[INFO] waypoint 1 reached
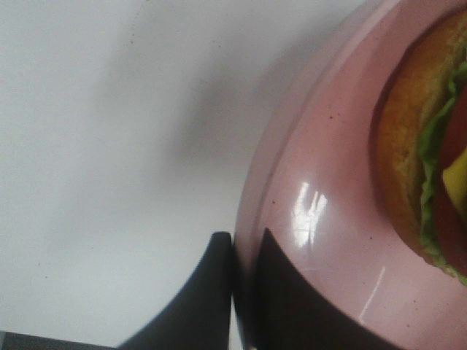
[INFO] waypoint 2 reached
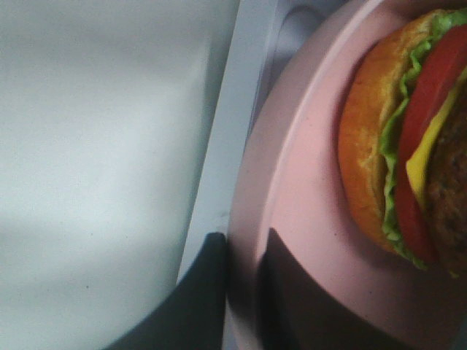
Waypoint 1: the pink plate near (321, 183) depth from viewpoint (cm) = 13.0
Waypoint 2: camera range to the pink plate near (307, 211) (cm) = 13.3
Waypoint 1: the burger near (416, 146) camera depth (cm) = 12.0
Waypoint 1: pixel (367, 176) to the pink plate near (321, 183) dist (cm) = 1.8
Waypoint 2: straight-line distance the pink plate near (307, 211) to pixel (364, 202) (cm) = 2.2
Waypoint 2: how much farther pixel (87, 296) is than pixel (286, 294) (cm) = 8.8
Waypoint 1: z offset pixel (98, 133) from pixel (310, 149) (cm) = 5.6
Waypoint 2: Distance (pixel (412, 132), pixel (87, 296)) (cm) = 15.0
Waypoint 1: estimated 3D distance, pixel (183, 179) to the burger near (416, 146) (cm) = 12.3
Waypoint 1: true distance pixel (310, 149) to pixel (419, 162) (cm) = 3.5
